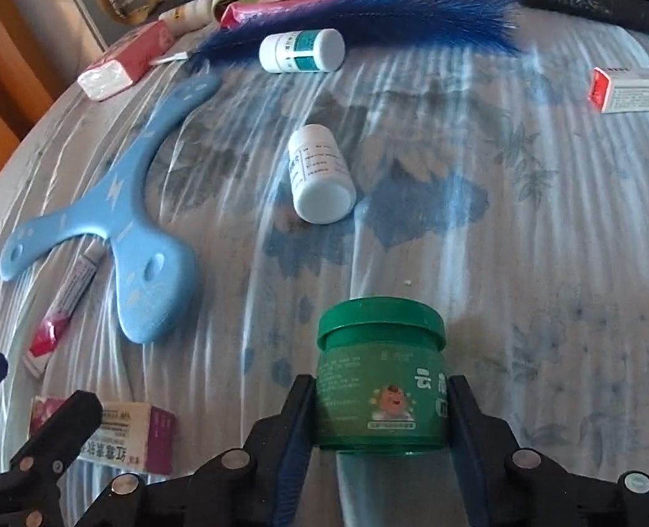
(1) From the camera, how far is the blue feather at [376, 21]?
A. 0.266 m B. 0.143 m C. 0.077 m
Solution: A.
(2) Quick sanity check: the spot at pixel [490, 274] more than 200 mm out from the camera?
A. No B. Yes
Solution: A.
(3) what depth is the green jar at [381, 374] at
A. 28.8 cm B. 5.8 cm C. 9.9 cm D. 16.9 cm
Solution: C.
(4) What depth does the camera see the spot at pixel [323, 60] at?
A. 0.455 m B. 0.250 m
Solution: B.
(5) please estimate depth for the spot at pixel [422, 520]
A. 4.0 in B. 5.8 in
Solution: A.
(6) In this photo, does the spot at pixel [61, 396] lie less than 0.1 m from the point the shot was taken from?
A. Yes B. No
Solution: B.
